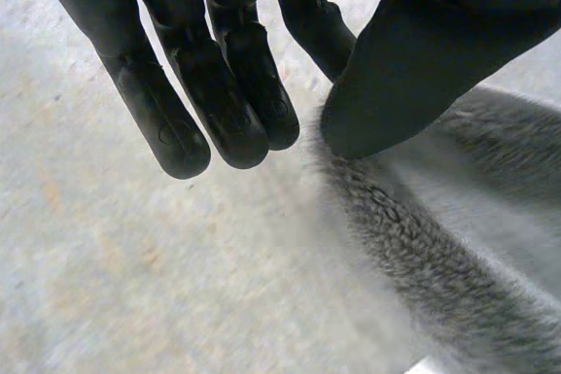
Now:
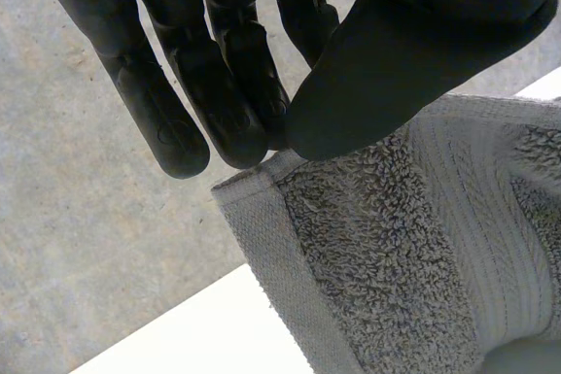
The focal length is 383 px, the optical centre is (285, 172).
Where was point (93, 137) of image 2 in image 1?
[160, 329]
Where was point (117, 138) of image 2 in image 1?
[181, 328]
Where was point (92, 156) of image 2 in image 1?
[158, 348]
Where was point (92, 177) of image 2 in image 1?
[157, 368]
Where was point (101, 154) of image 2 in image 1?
[166, 345]
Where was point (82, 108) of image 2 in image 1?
[152, 302]
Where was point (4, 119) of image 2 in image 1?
[86, 316]
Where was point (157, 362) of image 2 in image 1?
out of view
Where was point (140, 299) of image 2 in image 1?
out of view
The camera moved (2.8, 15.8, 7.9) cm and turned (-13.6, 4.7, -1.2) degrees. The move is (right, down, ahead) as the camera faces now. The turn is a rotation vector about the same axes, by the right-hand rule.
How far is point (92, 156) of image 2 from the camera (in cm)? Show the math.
In image 1: (158, 348)
Lens distortion: small
With the camera's turn undone = (158, 348) rotated by (13.6, -4.7, 1.2) degrees = (130, 248)
Parallax in y = 248 - 156 = 92 px
Pixels from centre = 248 - 172 = 76 px
Depth = (focal length * move down - pixels from centre * move ahead) / parallax = (383 * 15.8 - 76 * 7.9) / 92 = (6051.4 - 600.4) / 92 = 5451 / 92 = 59.2 cm
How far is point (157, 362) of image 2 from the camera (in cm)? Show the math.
In image 1: out of view, so can't triangulate
Depth by eye ~ 48.5 cm
